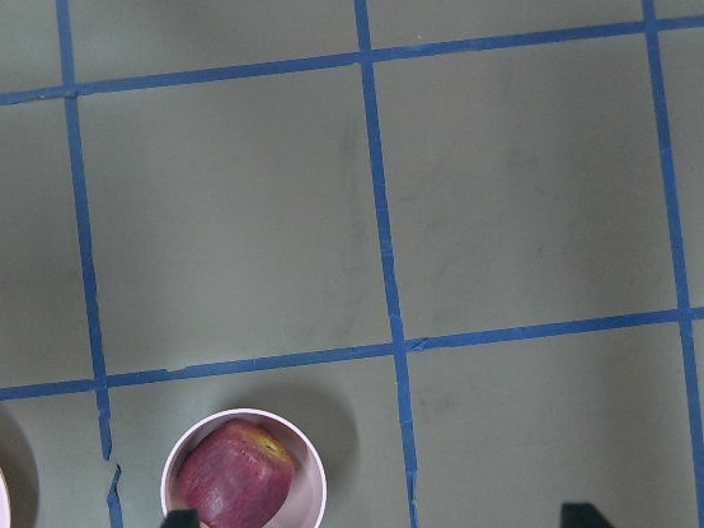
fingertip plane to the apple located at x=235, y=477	0.24 m.
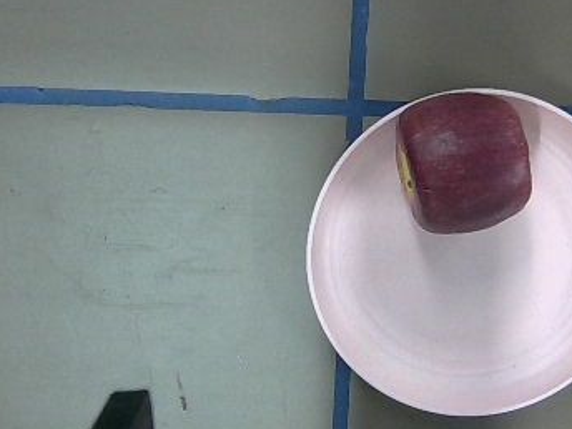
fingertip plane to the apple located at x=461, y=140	0.25 m.
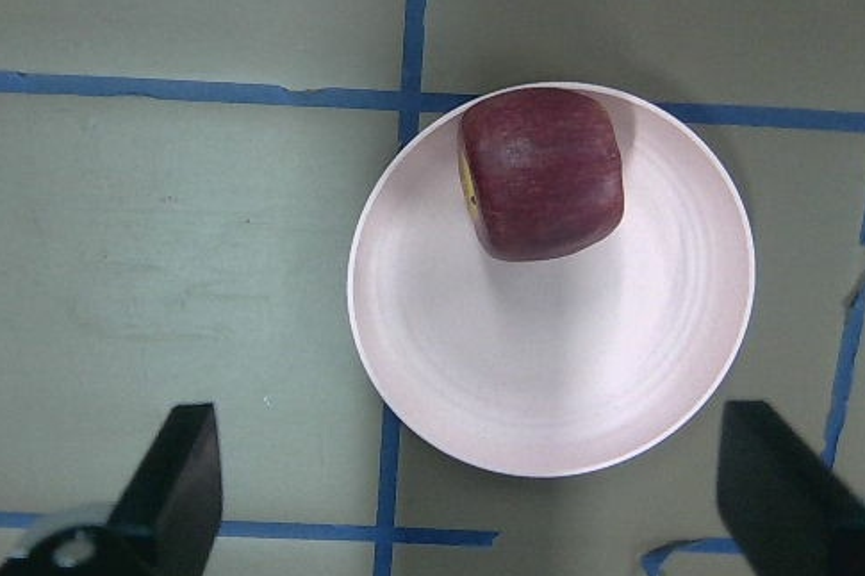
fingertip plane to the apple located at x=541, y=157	0.19 m.
